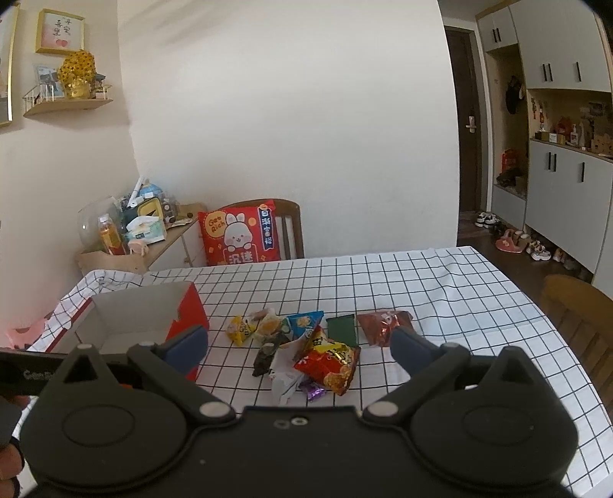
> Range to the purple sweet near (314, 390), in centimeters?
About 36.9 centimeters.
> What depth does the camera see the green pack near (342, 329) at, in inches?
Somewhere near 18.9 inches.
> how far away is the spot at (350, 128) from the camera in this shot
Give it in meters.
Roughly 1.151 meters.
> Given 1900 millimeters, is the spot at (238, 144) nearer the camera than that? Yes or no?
Yes.
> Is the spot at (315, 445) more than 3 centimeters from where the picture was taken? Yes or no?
Yes.
